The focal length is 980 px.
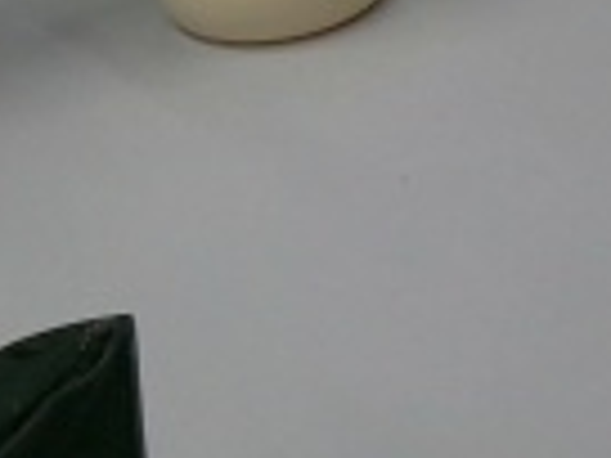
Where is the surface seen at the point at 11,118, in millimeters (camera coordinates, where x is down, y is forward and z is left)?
(-41, 398, 108)

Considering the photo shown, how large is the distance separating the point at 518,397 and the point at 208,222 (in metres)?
0.126

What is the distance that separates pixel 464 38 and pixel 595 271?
0.156m

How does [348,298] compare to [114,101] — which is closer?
[348,298]

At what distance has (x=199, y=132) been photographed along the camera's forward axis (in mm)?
364

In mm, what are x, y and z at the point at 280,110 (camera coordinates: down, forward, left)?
(-43, 369, 7)

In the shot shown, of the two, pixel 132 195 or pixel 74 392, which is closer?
pixel 74 392

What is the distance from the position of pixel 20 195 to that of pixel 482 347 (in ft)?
0.587

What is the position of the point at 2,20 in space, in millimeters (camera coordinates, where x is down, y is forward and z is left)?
(-94, 480, 134)

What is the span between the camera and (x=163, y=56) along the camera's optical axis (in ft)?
1.385

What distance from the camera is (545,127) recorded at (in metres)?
0.327

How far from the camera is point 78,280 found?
1.001 feet

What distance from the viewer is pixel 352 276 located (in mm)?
281

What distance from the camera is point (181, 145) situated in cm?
35.9

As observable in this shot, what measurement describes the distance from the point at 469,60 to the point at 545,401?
181mm

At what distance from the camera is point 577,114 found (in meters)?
0.329

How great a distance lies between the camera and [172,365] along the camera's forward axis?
266 millimetres

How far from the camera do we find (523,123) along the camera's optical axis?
332mm

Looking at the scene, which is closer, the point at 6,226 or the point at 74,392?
the point at 74,392

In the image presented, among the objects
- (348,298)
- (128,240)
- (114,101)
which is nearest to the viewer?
(348,298)

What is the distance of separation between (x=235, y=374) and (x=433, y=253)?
0.222 feet

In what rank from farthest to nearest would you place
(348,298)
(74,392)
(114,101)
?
(114,101) > (348,298) > (74,392)

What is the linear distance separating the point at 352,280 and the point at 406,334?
29mm
